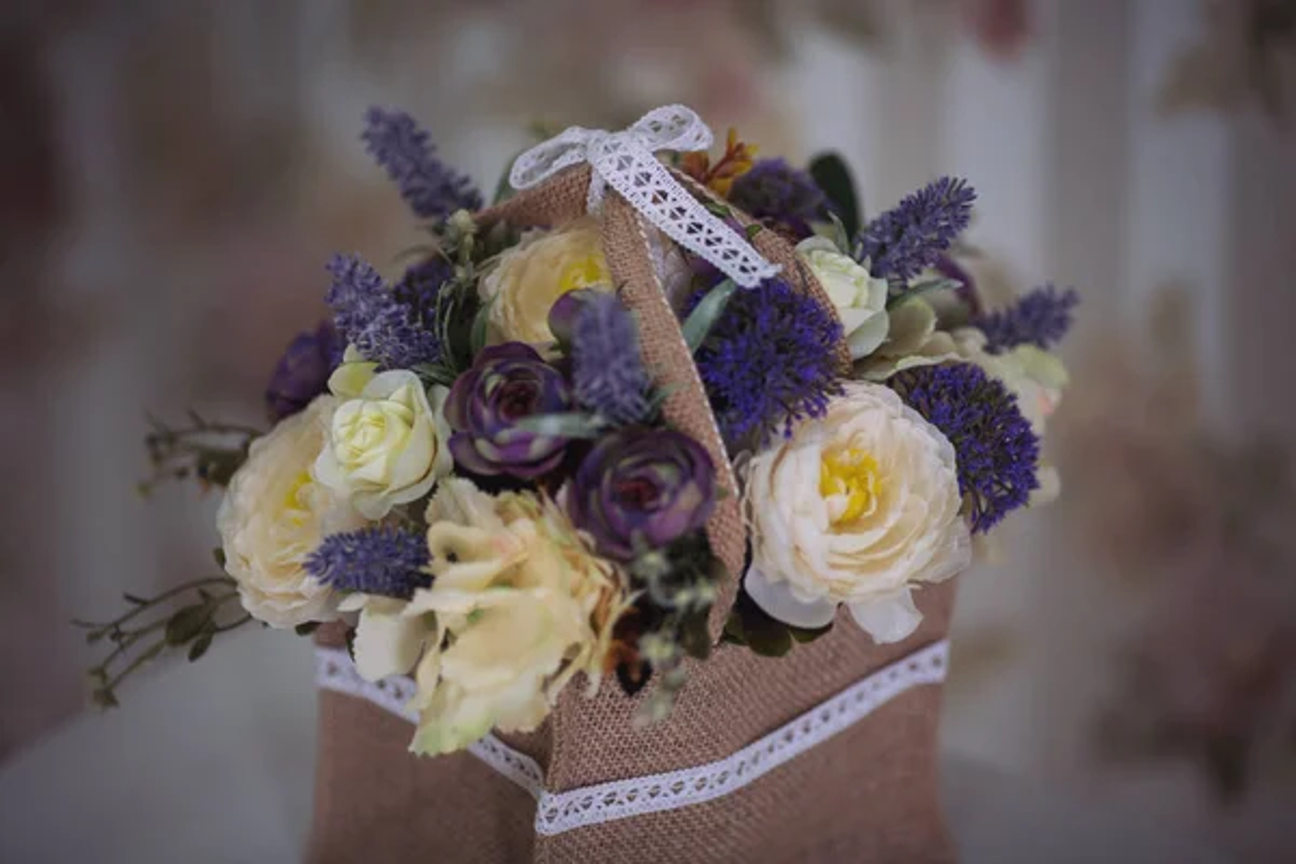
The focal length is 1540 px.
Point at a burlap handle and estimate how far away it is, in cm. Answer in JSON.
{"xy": [664, 333], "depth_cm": 50.6}
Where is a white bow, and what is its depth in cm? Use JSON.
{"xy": [649, 184], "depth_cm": 53.3}
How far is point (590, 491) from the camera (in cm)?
48.2
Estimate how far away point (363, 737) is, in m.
0.644
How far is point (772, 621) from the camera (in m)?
0.534
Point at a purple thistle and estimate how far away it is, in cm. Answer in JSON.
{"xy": [977, 435], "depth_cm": 55.0}
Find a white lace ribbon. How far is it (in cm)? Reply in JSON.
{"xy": [670, 780], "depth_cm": 55.9}
